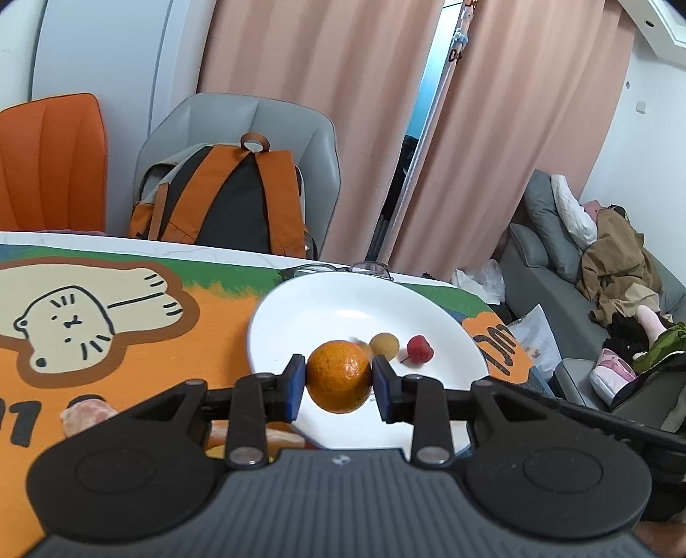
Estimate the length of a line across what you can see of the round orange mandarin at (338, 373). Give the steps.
Actual size ≈ 3.3 cm
Edges: (338, 340), (338, 413)
Size in pixels = 413 - 340 = 73 px
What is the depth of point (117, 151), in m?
0.708
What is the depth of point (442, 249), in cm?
175.6
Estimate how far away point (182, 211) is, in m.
0.519
